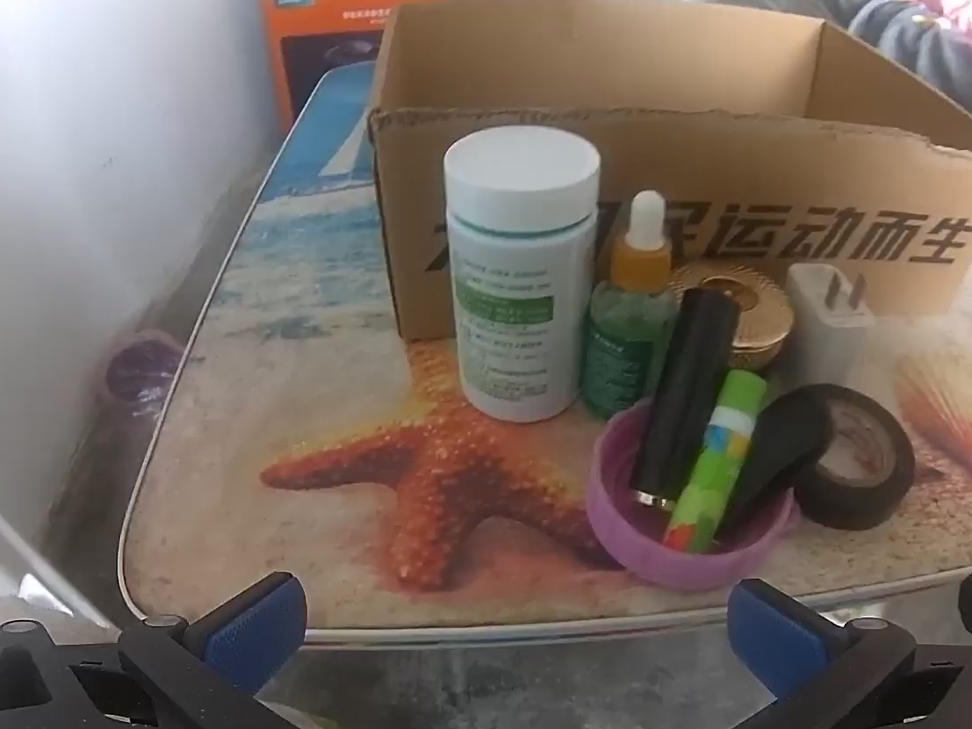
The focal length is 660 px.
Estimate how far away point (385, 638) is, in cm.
20.2
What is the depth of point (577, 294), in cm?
22.1
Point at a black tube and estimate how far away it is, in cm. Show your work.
Pixel: (687, 399)
Endpoints: (655, 506), (717, 286)
Size in pixels = √((717 − 655)² + (506 − 286)²) = 229 px
Physical size ≈ 7.8 cm
Distance from the camera = focal length × physical size ÷ size in pixels = 660 × 7.8 ÷ 229 = 22.5 cm
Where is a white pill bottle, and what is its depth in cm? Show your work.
Pixel: (520, 280)
Endpoints: (450, 273), (592, 273)
Size in pixels = 592 − 450 = 142 px
Physical size ≈ 4.8 cm
Distance from the camera = focal length × physical size ÷ size in pixels = 660 × 4.8 ÷ 142 = 22.3 cm
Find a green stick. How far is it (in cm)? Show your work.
Pixel: (709, 465)
Endpoints: (683, 550), (754, 373)
Size in pixels = √((754 − 683)² + (550 − 373)²) = 191 px
Physical size ≈ 6.2 cm
Distance from the camera = focal length × physical size ÷ size in pixels = 660 × 6.2 ÷ 191 = 21.4 cm
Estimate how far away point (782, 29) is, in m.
0.37
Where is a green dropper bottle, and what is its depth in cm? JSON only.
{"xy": [630, 324], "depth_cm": 22.4}
